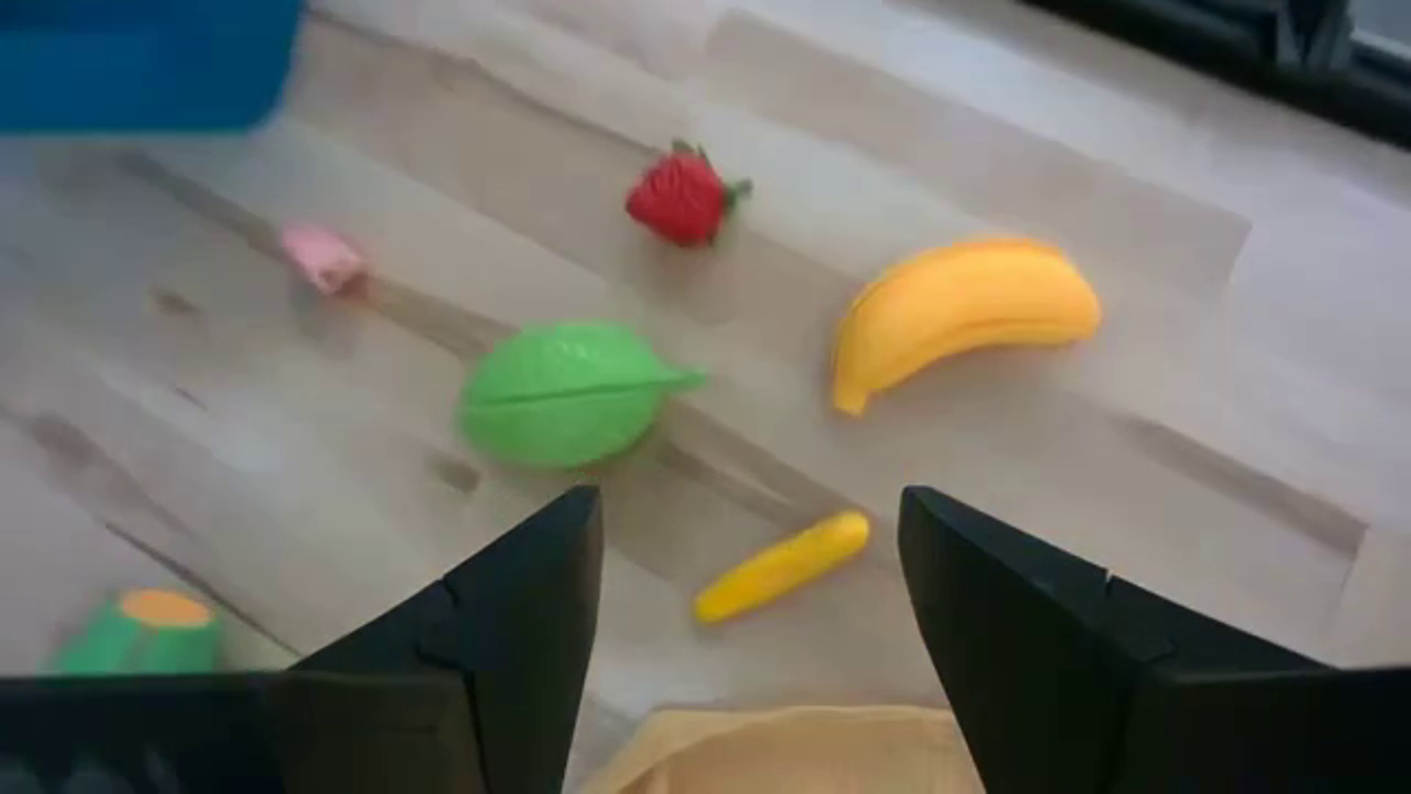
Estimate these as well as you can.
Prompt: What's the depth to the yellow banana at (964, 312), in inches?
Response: Roughly 9.4 inches from the viewpoint.

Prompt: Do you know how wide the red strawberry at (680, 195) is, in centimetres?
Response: About 3.3 centimetres.

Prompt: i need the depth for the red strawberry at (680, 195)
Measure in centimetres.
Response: 25.6 centimetres or so.

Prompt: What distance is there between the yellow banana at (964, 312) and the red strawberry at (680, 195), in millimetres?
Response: 106 millimetres or so.

